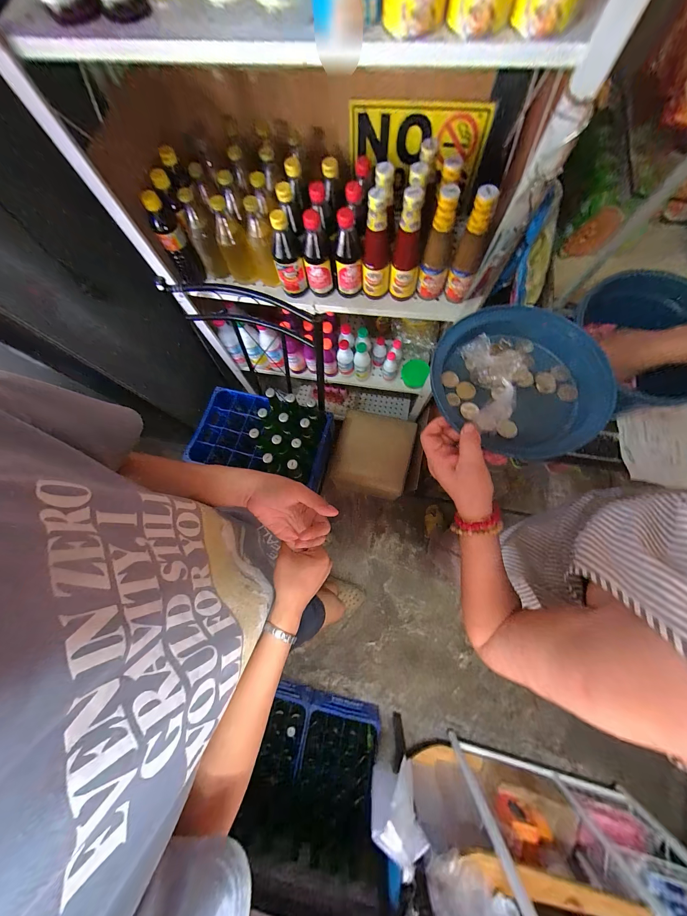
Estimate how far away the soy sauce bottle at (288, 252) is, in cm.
60.7
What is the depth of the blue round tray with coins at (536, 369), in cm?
37.6
